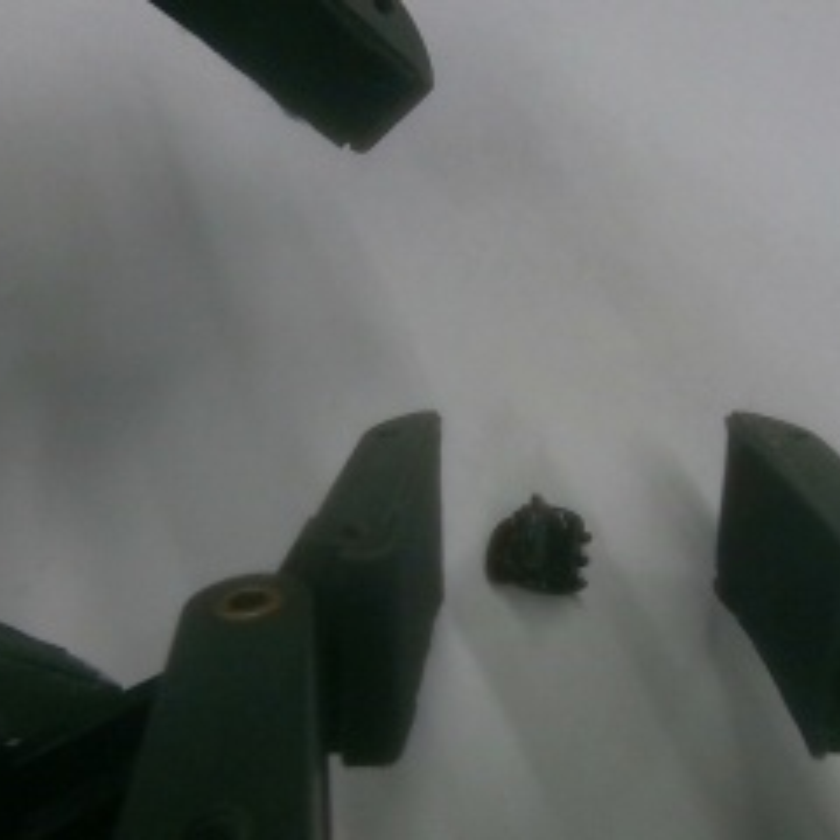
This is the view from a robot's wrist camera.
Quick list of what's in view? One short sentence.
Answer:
Dark gripper fingers and a small dark object with knobby prongs on a pale surface.
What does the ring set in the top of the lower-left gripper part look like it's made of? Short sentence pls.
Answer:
It looks like brass or a similar yellowish metal.
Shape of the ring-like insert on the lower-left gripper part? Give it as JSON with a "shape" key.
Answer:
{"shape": "round"}
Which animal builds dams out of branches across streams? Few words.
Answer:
The beaver
